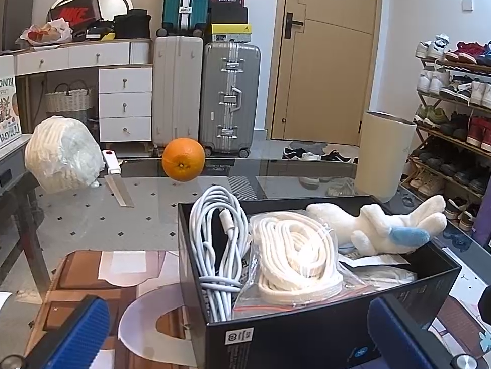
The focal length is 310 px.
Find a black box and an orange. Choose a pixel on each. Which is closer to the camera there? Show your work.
Black box: at (254, 355), depth ≈ 14.1 cm
Orange: at (184, 155), depth ≈ 41.9 cm
Compare the depths: 14.1 < 41.9
Closer: black box
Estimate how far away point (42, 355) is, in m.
0.065
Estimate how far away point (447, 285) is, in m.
0.174
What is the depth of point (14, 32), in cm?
141.2
